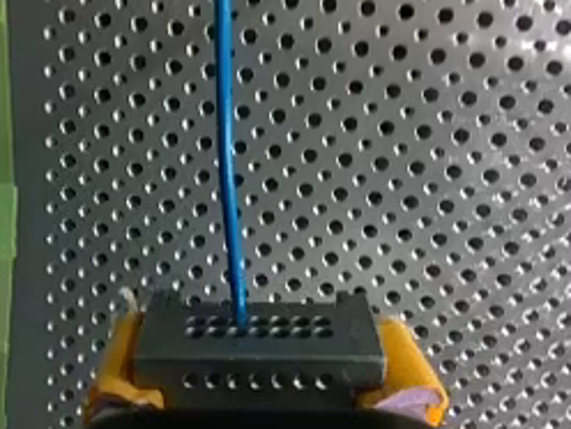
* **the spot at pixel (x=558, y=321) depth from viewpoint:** 0.42m
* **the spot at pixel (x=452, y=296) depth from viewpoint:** 0.42m
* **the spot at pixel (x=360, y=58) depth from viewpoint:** 0.38m
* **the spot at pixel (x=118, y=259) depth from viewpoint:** 0.42m
